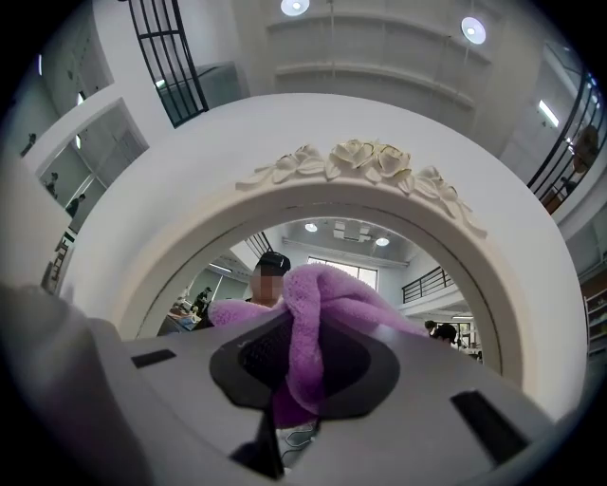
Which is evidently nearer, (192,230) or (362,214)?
(192,230)

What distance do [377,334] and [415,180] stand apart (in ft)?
0.549

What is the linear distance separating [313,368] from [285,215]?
0.167 m

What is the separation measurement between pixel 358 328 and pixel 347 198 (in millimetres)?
145

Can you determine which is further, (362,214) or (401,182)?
(362,214)

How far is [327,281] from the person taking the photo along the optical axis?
98mm

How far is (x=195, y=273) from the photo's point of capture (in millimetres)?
167

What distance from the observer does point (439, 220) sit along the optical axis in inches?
4.99

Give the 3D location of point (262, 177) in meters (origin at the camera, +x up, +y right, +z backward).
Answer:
(0.078, -0.052, -0.161)

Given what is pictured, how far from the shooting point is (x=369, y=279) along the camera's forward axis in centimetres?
560.7

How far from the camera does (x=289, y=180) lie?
158mm

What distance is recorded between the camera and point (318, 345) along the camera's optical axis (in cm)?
9.2

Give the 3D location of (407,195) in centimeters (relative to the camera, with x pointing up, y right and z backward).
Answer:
(5.3, 11.5, -13.9)

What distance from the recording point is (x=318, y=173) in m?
0.158

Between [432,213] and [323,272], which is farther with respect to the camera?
[432,213]

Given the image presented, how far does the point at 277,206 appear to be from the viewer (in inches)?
6.84

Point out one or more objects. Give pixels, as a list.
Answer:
- cloth (322, 304)

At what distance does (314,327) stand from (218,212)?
0.148 m
